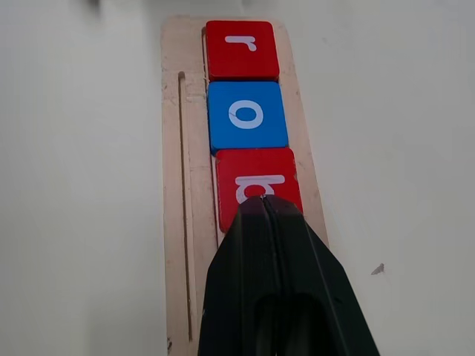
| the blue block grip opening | 3.2 cm |
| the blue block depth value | 11.9 cm |
